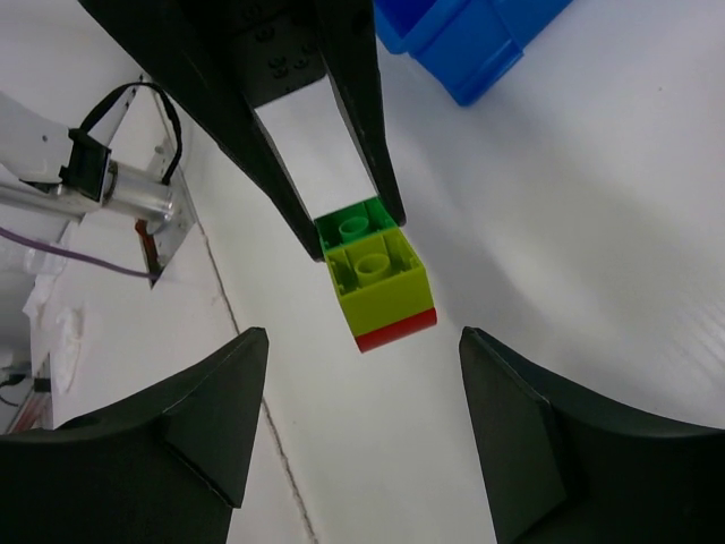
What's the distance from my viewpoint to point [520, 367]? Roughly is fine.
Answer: 11cm
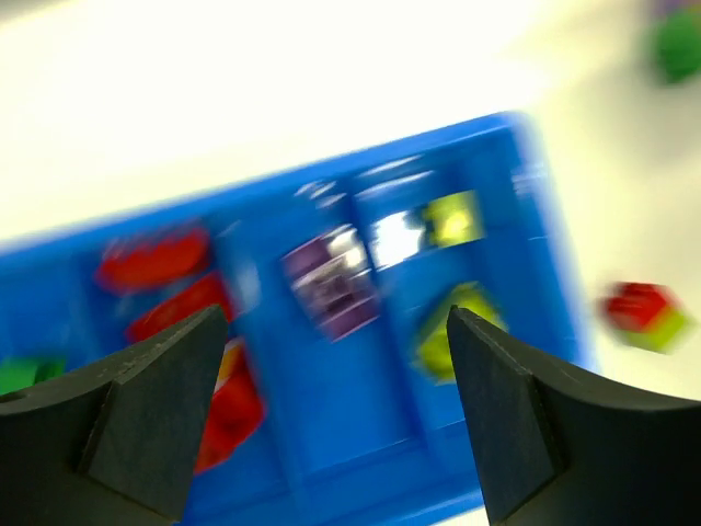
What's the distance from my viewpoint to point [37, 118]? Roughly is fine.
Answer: 28cm
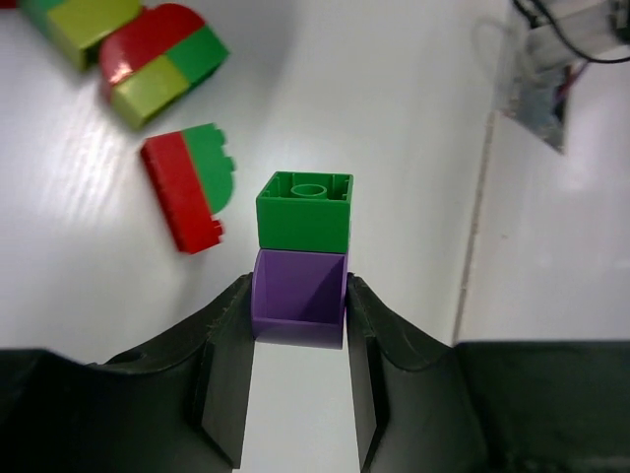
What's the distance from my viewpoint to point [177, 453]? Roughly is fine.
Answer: 7cm
